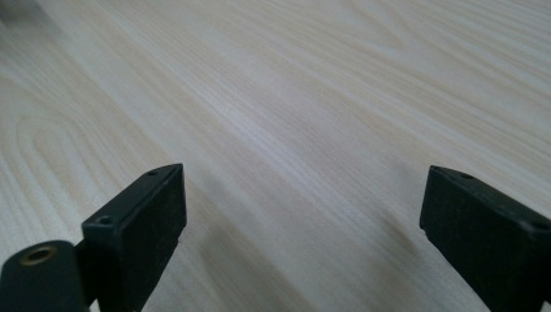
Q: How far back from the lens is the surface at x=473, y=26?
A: 16.5 cm
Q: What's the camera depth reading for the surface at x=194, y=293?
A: 10.0 cm
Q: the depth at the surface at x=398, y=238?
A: 10.8 cm
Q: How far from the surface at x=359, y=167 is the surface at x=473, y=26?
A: 12.1 cm
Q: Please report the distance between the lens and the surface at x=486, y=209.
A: 6.5 cm
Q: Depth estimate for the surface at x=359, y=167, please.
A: 12.3 cm
